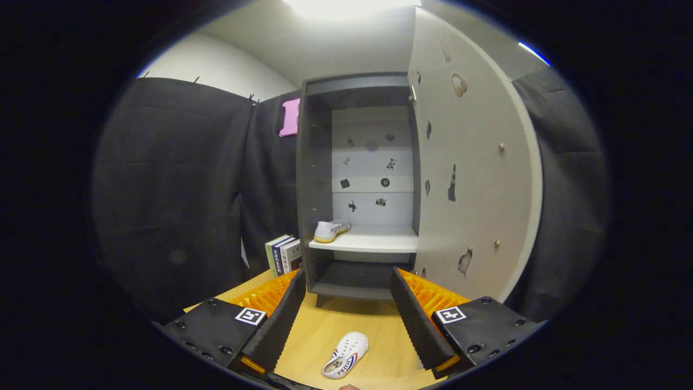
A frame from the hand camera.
real distance the spot at pixel (x=378, y=300) to the spot at pixel (x=336, y=96) = 31 inches
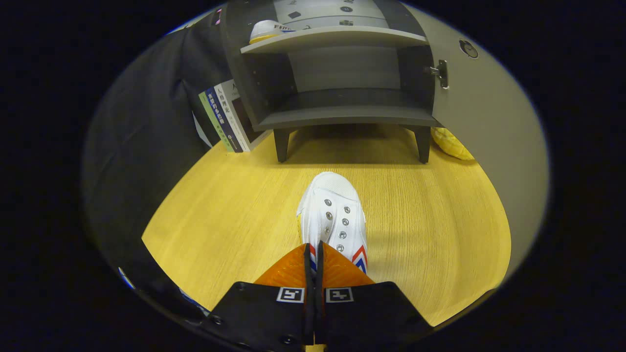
real distance the spot at pixel (x=323, y=103) to the spot at pixel (x=194, y=125) = 33 inches
